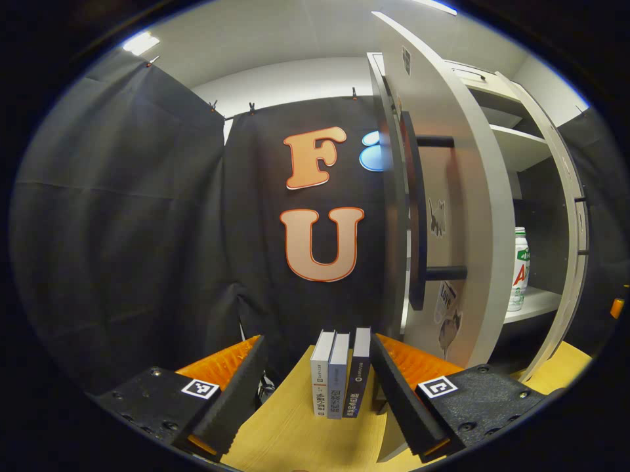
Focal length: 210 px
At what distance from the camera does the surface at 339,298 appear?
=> Maybe 824 mm.
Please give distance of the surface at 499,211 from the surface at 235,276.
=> Around 918 mm.
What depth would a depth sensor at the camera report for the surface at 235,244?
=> 862 mm from the camera.
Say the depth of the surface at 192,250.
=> It's 700 mm away.
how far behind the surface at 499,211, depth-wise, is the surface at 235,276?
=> That's about 773 mm.
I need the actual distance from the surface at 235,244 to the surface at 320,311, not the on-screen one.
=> Roughly 490 mm.
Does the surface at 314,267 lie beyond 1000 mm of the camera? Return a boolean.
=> false
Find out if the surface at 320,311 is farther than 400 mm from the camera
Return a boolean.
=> true
